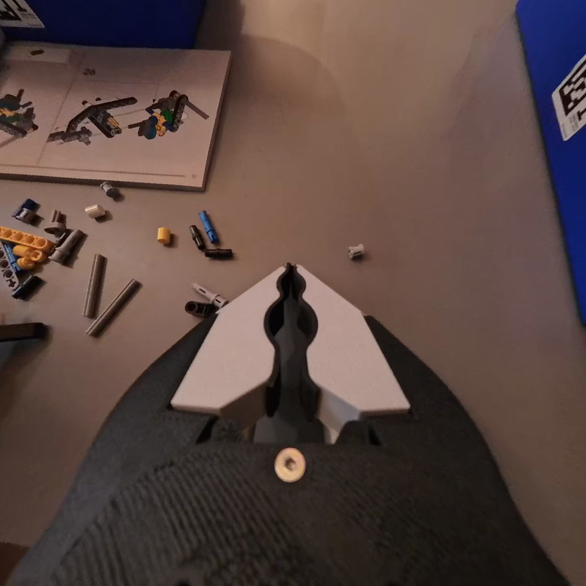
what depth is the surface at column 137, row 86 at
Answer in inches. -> 7.6 inches
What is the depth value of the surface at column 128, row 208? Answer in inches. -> 6.7 inches
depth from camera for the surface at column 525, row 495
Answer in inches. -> 4.9 inches
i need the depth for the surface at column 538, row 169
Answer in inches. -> 6.6 inches
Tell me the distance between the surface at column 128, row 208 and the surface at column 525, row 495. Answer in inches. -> 10.8 inches
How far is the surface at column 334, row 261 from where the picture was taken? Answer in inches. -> 6.2 inches
